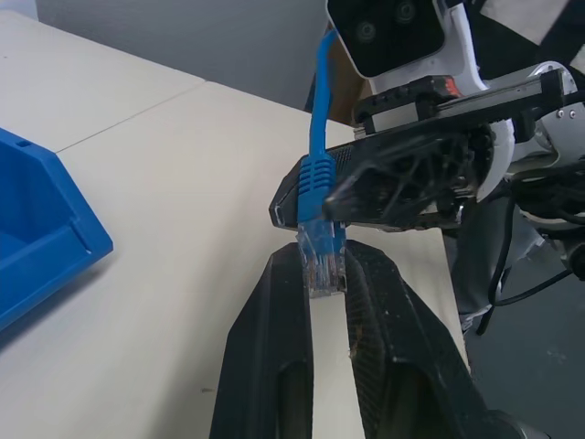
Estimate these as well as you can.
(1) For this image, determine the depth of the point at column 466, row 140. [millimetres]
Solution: The depth is 129 mm.
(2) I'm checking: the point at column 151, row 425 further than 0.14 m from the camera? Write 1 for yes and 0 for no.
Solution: 1
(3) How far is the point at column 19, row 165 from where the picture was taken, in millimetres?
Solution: The depth is 206 mm.
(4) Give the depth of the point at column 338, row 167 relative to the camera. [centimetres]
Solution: Around 10.3 cm.
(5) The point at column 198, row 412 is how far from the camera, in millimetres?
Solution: It's 191 mm away.
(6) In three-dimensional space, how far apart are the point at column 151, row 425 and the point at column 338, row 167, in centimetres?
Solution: My estimate is 16.6 cm.
